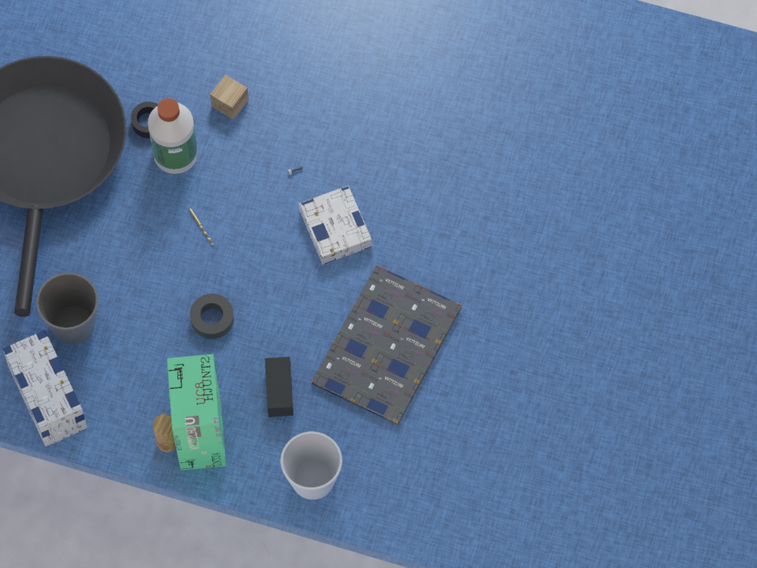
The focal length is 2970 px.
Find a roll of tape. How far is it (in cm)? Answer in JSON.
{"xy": [206, 305], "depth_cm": 412.1}
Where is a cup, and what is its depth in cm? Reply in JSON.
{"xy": [69, 307], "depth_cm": 413.4}
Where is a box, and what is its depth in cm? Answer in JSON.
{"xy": [196, 412], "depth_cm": 389.7}
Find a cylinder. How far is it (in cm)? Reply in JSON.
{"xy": [164, 433], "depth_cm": 399.2}
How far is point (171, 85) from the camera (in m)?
4.273
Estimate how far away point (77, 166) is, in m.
4.219
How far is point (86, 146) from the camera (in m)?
4.231
